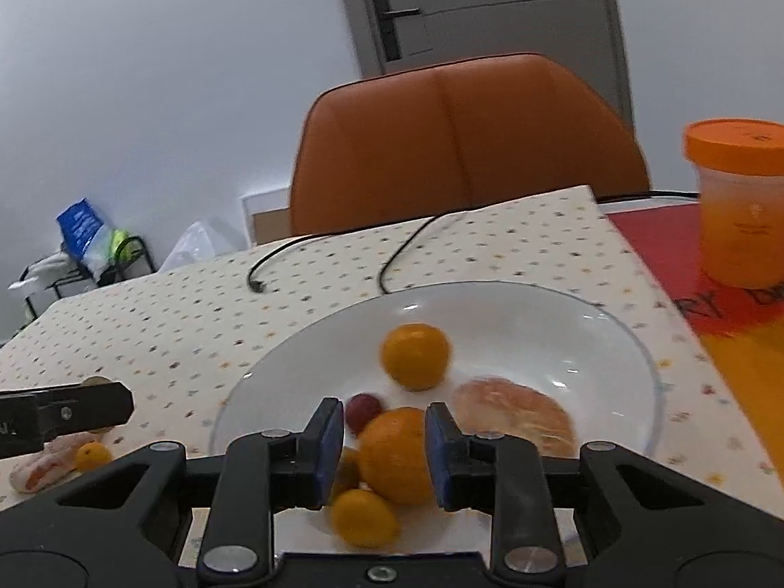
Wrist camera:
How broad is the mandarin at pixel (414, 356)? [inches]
1.5
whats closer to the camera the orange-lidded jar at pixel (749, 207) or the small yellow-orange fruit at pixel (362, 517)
small yellow-orange fruit
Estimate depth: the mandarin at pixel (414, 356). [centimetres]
27.0
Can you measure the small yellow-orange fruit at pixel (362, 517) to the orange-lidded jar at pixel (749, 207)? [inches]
11.9
